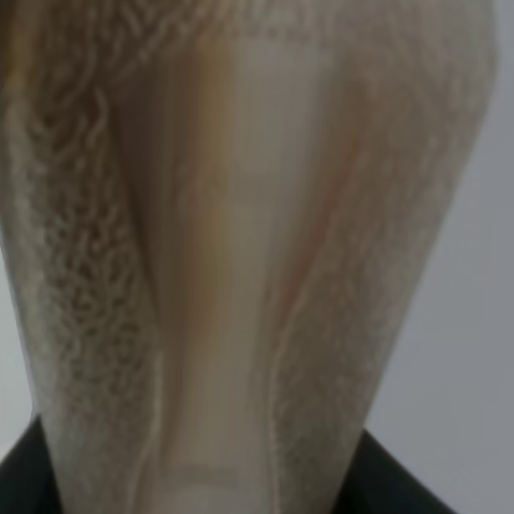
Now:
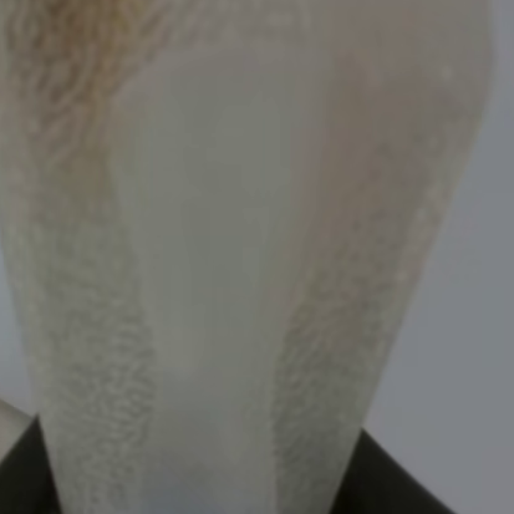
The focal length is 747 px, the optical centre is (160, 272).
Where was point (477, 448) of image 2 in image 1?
out of view
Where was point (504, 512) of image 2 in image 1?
out of view
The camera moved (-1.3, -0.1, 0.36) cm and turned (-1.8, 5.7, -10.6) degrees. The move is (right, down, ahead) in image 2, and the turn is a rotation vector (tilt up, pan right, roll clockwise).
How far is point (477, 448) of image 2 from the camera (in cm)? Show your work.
In image 1: out of view, so can't triangulate
Depth by eye ≈ 34.0 cm
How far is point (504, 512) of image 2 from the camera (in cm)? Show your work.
In image 1: out of view, so can't triangulate
Depth by eye ≈ 34.9 cm
